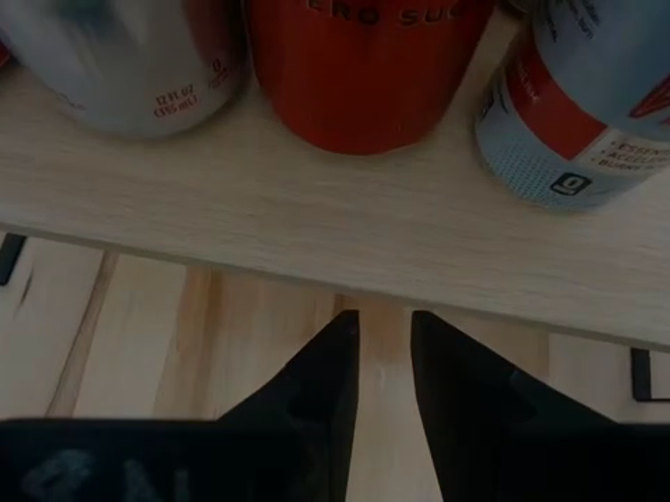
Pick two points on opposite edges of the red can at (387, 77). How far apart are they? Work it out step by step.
True size ≈ 5.7 cm
Edges: (257, 77), (461, 77)
Size in pixels = 461 − 257 = 204 px
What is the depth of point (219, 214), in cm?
14.1
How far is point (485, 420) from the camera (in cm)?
6.4
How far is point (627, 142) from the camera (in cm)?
10.7
